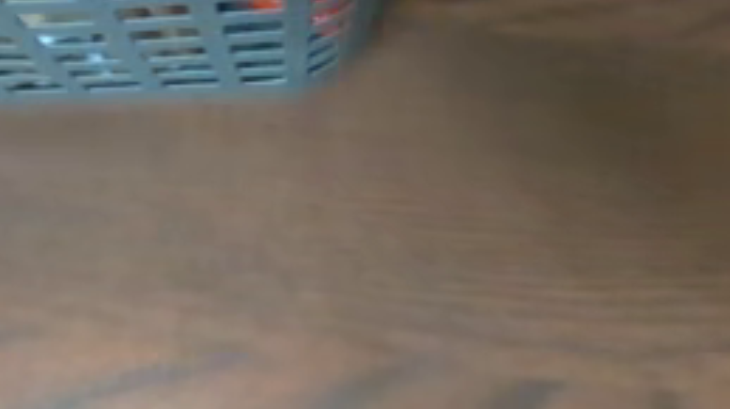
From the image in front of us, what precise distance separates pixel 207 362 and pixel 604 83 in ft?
0.822

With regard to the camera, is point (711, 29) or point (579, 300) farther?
point (711, 29)

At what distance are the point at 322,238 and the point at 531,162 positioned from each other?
0.114 meters

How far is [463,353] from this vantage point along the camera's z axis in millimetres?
454

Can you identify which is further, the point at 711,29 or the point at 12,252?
the point at 711,29

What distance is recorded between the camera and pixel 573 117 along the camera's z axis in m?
0.487

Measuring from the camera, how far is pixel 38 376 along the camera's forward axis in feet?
1.465

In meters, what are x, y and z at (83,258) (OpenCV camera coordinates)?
(-0.144, 0.028, 0.462)

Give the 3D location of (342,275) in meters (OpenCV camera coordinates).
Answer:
(-0.012, 0.036, 0.463)

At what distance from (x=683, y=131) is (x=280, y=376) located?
0.243 metres

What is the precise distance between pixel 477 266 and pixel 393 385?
0.074 meters

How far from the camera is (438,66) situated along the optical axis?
0.492 m

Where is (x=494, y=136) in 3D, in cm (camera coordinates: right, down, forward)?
(6.6, -3.4, 48.3)

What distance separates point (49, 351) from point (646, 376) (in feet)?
0.983

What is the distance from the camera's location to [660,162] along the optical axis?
0.481 m

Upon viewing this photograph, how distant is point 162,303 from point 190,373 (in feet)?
0.127

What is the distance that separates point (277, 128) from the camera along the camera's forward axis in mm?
481

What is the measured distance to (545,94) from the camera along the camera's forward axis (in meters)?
0.489

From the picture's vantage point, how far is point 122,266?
0.461 metres

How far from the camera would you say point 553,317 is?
1.509ft
